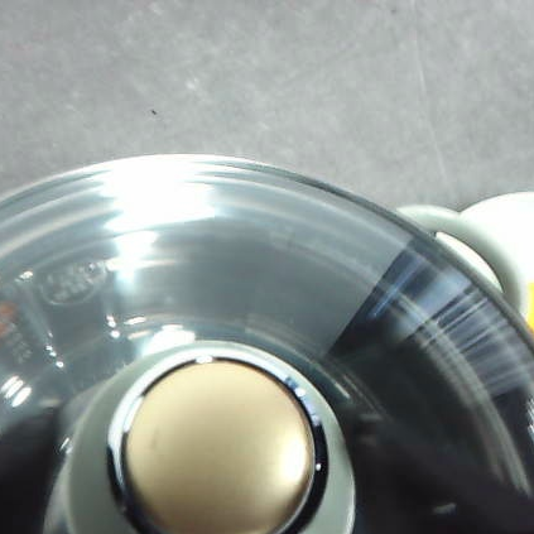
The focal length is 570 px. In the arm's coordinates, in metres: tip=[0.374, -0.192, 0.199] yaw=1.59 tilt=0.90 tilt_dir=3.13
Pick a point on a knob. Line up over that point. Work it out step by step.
Knob: pixel (220, 461)
Where the gripper would land: (203, 419)
Gap right in the picture: about 0.001 m
Gap up in the picture: about -0.023 m
Picture right, in the arm's axes = (cos(yaw), sin(yaw)) = (cos(1.59), sin(1.59)) = (-0.019, 1.000)
Picture up, in the arm's axes = (-sin(yaw), cos(yaw)) = (-1.000, -0.019)
Move = gap right * picture right + gap up * picture up = 0.001 * (-0.019, 1.000) + (-0.023) * (-1.000, -0.019) = (0.023, 0.001) m
New position = tip + move = (0.374, -0.192) + (0.023, 0.001) = (0.397, -0.191) m
Distance to move = sqrt(0.023^2 + 0.001^2) = 0.023 m
Lined up before moving (within 0.02 m)? 0.023 >= 0.02, so no
